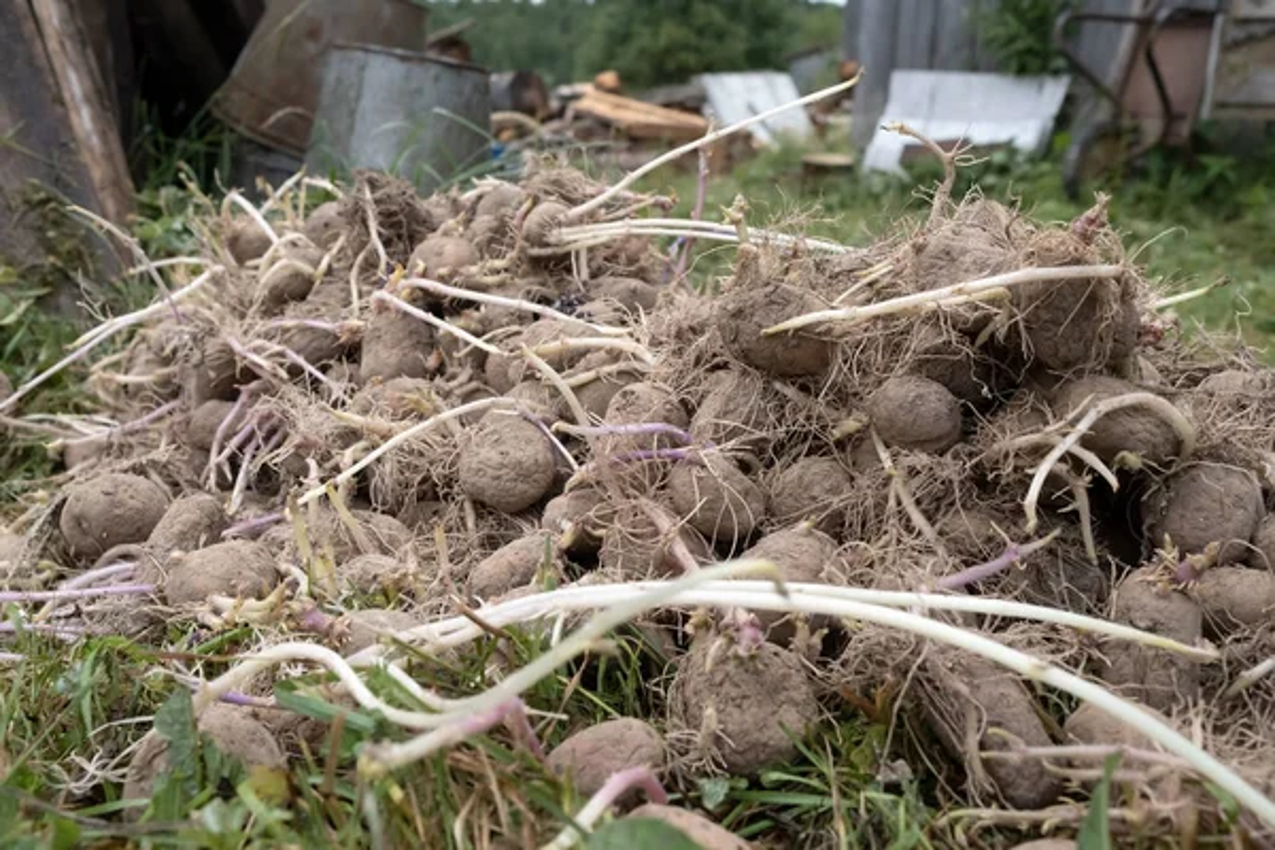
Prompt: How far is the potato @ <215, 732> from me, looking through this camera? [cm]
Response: About 76.5 centimetres from the camera.

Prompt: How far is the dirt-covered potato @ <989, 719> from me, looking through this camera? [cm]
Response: About 75.8 centimetres from the camera.

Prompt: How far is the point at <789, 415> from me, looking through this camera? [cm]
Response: About 87.9 centimetres from the camera.

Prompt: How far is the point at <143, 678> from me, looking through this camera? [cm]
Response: About 83.7 centimetres from the camera.

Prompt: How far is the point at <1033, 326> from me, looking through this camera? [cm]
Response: About 82.8 centimetres from the camera.

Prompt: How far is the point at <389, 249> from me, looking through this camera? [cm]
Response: About 112.4 centimetres from the camera.

